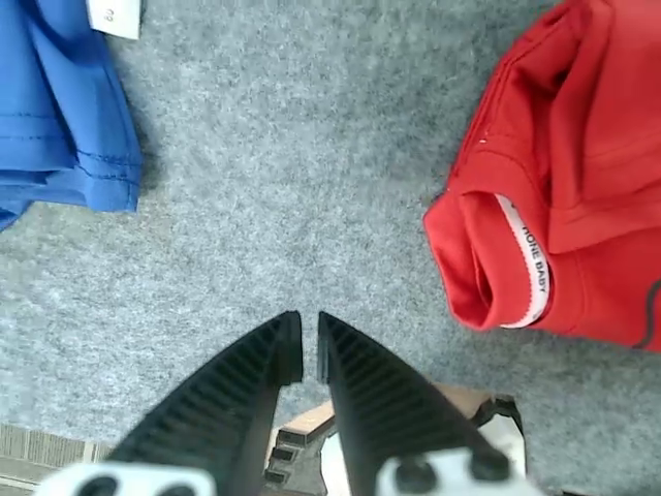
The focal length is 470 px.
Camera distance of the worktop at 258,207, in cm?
16
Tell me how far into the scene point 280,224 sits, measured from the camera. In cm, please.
16
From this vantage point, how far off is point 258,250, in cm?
16
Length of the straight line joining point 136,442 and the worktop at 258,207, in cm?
9
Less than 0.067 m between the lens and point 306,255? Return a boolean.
False
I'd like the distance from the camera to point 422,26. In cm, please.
13
